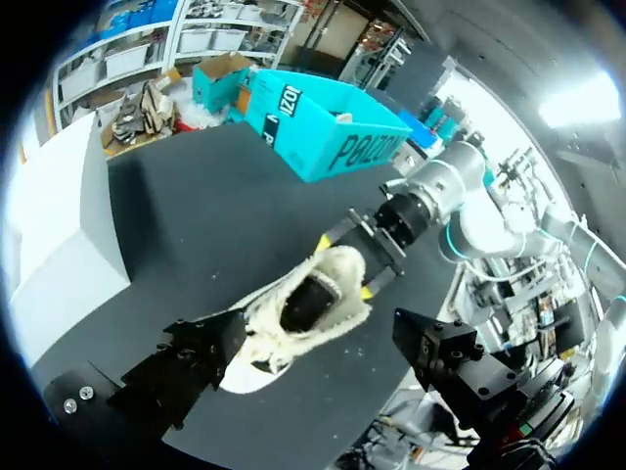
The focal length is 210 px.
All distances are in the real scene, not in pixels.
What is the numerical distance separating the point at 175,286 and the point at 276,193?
24.7 cm

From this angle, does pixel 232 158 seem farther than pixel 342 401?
Yes

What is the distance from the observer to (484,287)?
1653mm

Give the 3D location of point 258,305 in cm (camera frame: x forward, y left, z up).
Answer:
(19.5, 6.0, -6.5)

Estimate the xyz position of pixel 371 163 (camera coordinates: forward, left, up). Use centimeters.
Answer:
(57.9, -15.8, 23.3)

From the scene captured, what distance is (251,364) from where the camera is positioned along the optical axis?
0.176 meters

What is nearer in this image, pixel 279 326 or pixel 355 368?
pixel 279 326

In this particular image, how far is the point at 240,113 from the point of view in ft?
4.257

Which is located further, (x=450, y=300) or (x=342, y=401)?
(x=450, y=300)

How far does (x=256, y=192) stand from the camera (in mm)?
365

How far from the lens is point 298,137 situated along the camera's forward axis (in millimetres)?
370

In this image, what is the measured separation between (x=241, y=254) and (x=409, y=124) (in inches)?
56.68

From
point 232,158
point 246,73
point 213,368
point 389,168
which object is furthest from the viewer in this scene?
point 246,73

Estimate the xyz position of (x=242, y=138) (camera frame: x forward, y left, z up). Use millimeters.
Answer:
(428, 183, 244)

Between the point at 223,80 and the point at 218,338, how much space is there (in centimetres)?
168.0

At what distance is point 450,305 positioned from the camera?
1.524 meters

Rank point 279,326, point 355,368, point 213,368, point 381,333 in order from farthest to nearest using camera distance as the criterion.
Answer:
point 381,333
point 355,368
point 279,326
point 213,368

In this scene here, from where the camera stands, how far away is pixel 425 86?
3.700 ft

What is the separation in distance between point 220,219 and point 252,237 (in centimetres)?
6.1

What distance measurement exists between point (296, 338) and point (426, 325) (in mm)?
136

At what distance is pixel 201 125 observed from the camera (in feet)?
3.689

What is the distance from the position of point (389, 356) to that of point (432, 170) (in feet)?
1.099

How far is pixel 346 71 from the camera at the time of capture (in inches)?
96.11
